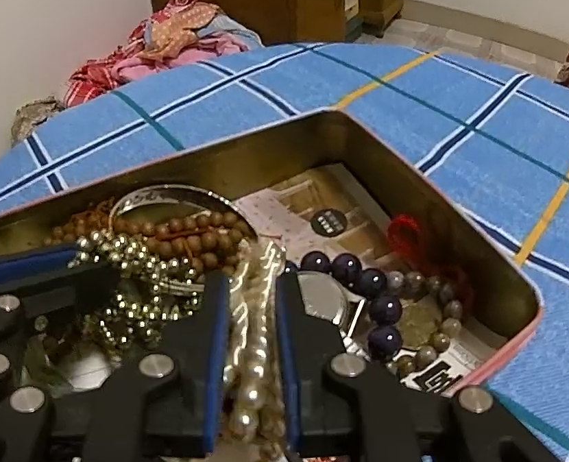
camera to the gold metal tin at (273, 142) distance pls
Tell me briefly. Roughly 0.210 meters.
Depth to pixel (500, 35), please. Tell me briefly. Looks like 1.755 meters.
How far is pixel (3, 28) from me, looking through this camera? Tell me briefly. 0.812 meters, roughly.
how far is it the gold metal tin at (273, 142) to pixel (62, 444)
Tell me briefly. Around 0.173 meters, point to point.
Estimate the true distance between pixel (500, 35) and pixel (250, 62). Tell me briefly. ~2.000 meters
